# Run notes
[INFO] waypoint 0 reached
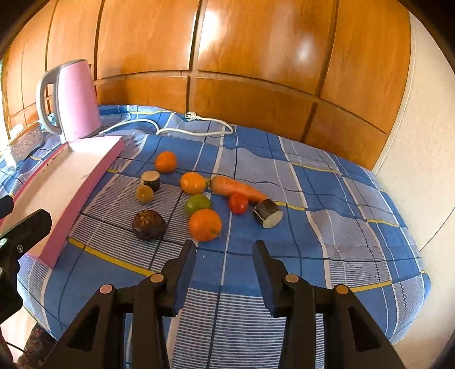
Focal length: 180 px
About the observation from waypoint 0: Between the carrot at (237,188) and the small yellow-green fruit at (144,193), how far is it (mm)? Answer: 135
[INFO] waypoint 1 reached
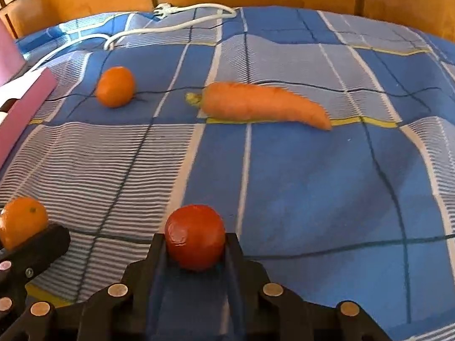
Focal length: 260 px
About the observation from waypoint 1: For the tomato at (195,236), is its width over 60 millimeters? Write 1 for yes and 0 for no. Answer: 0
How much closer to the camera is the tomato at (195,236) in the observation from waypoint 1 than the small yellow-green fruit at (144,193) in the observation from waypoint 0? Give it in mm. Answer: 120
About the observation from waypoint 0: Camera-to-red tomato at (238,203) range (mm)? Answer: 243
